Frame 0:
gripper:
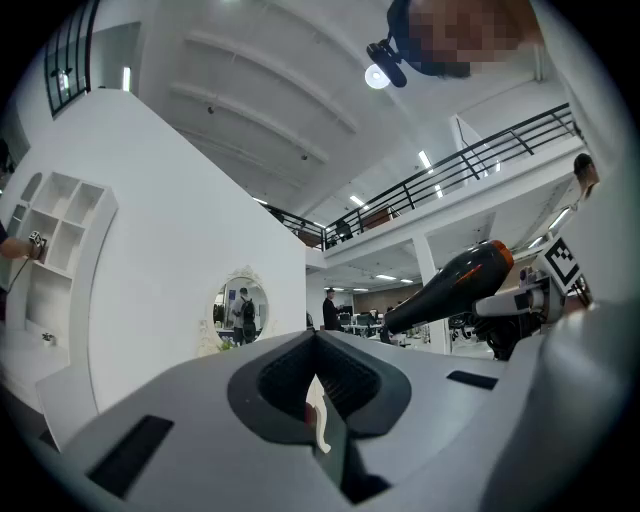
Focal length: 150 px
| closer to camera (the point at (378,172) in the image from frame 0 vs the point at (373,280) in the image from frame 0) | The point at (378,172) in the image from frame 0 |
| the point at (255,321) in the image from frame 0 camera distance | 3.8 ft |
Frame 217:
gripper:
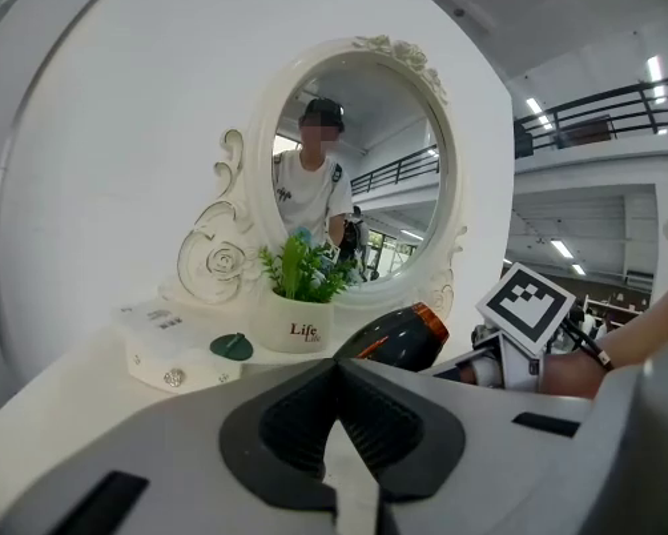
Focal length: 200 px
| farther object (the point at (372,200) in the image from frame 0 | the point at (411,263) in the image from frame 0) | The point at (411,263) in the image from frame 0 |
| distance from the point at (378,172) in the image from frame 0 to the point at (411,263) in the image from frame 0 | 10.9 ft |
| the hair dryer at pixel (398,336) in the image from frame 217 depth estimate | 0.6 ft |
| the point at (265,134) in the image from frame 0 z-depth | 12.1 ft |
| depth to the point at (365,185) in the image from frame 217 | 1.4 ft |
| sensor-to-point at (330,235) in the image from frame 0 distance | 15.0 ft |
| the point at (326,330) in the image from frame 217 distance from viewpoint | 1.0 ft |
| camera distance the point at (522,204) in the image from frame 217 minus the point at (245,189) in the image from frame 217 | 6.5 ft |
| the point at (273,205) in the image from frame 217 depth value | 1.1 ft |
